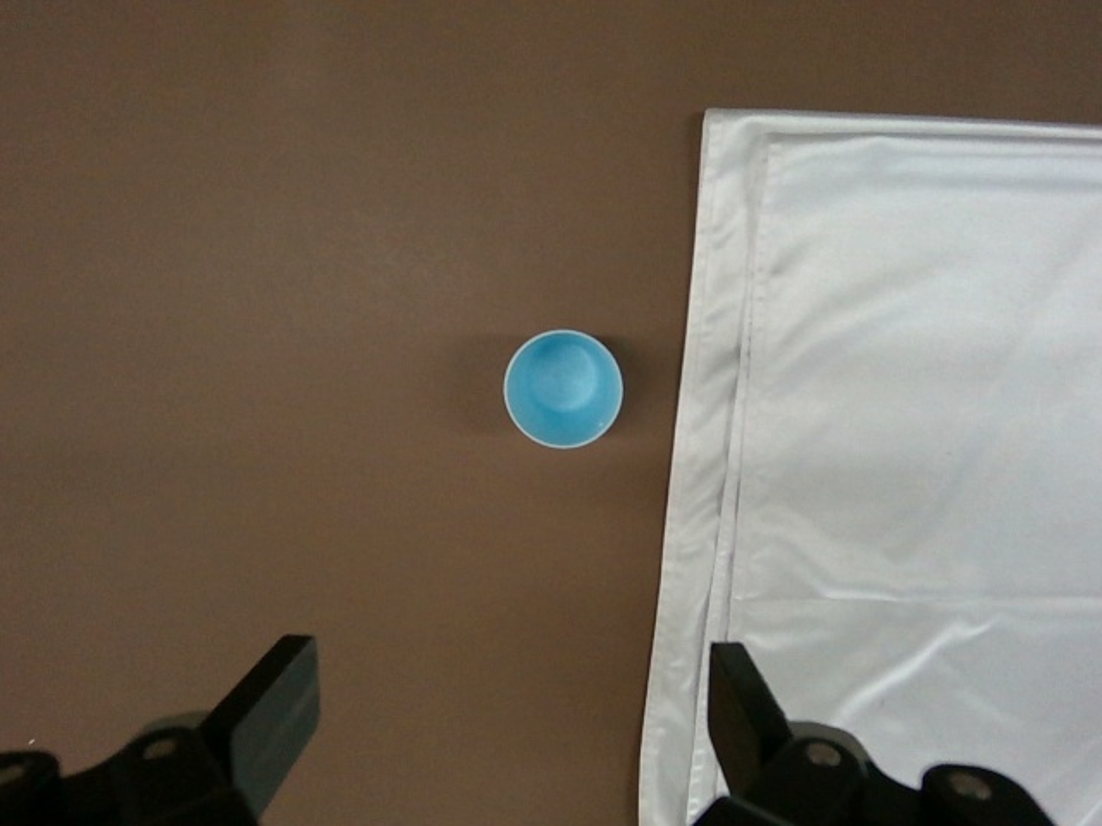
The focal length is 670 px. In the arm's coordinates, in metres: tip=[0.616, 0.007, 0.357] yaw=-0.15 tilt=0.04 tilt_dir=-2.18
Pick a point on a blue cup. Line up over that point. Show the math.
Blue cup: pixel (565, 391)
Going straight down, the gripper lands at: (552, 442)
Offset right in the picture ≈ 0.011 m
Offset up in the picture ≈ 0.040 m
Picture right, in the arm's axes = (cos(yaw), sin(yaw)) = (cos(-0.15), sin(-0.15)) = (0.989, -0.149)
Picture up, in the arm's axes = (-sin(yaw), cos(yaw)) = (0.149, 0.989)
Move = offset right × picture right + offset up × picture up = 0.011 × (0.989, -0.149) + 0.040 × (0.149, 0.989) = (0.017, 0.038) m
Goal = tip + move = (0.616, 0.007) + (0.017, 0.038) = (0.633, 0.045) m
Length of the move = √(0.017² + 0.038²) = 0.042 m
Lined up before the move (within 0.02 m)? 0.042 ≥ 0.02, so no
